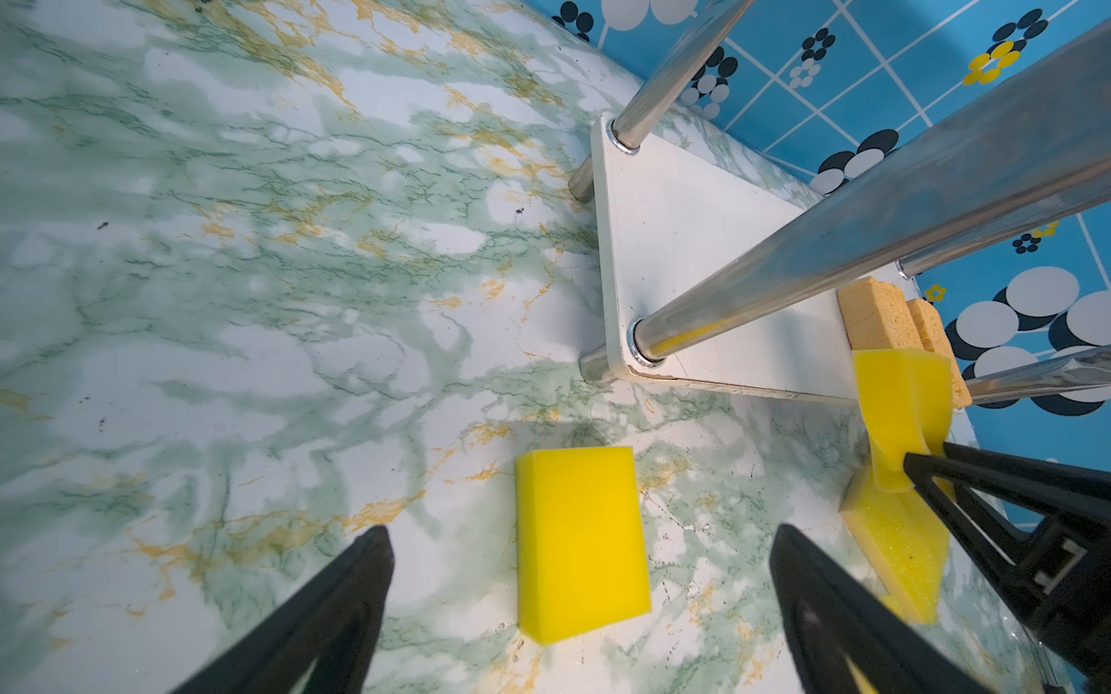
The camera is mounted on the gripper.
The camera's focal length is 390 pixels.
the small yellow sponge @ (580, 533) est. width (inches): 3.0
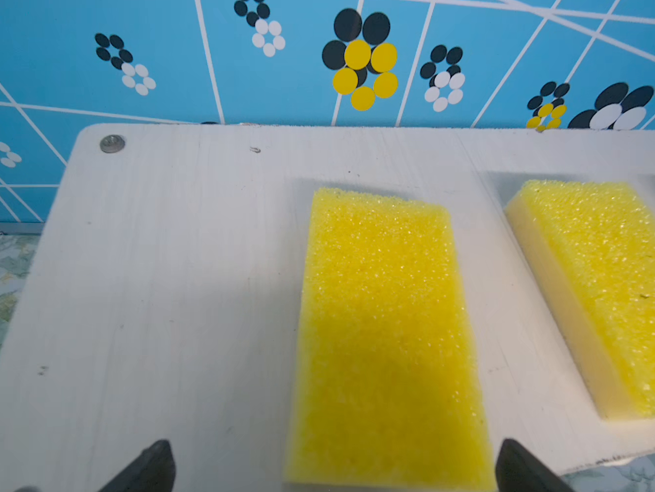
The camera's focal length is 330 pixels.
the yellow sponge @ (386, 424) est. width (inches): 2.8
